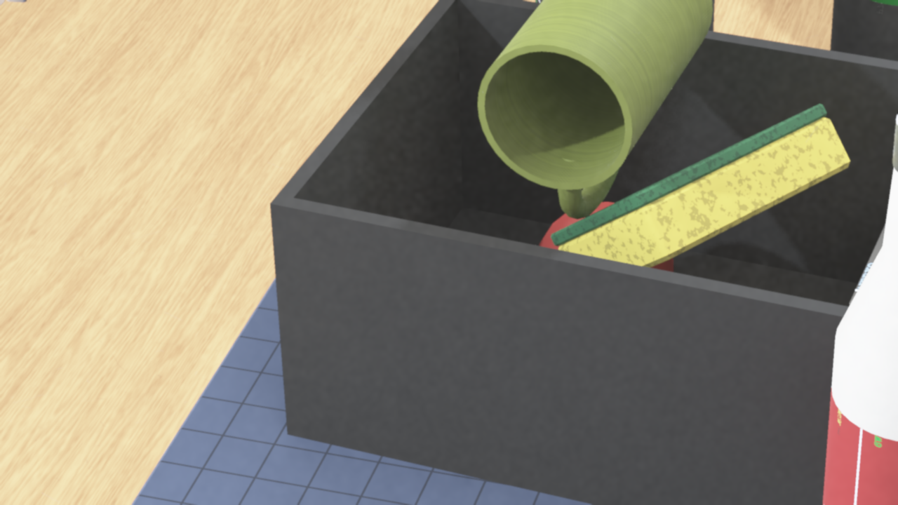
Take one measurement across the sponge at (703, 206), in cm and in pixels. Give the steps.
Actual size ≈ 3.0 cm
Edge pixels: (685, 168), (717, 233)
Apparent size = sqrt((717 - 685)^2 + (233 - 168)^2) = 72 px
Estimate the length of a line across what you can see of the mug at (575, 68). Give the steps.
Actual size ≈ 6.5 cm
Edge pixels: (518, 32), (652, 116)
Apparent size = sqrt((652 - 518)^2 + (116 - 32)^2) = 158 px
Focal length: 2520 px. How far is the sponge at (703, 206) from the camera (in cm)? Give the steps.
Depth = focal length * actual size / apparent size = 2520 * 3.0 / 72 = 105.0 cm
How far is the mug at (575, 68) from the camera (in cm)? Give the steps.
Depth = focal length * actual size / apparent size = 2520 * 6.5 / 158 = 103.7 cm
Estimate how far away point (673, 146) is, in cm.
118.2
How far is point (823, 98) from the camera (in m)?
1.138
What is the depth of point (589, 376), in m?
1.023
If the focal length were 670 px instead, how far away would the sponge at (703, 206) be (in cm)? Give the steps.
Depth = focal length * actual size / apparent size = 670 * 3.0 / 72 = 27.9 cm
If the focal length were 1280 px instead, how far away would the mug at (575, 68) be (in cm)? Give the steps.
Depth = focal length * actual size / apparent size = 1280 * 6.5 / 158 = 52.7 cm
